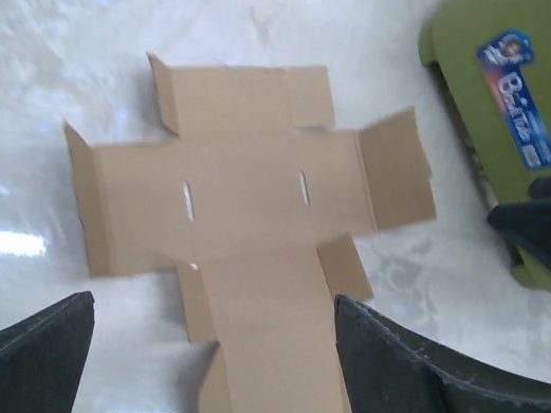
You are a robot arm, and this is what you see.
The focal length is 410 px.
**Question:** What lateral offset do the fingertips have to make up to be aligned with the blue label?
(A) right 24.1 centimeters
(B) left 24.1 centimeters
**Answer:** A

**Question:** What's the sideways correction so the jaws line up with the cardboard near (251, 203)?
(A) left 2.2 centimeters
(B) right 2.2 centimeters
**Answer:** B

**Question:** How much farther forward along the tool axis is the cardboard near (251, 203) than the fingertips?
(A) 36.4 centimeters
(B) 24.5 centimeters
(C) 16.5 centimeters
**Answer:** C

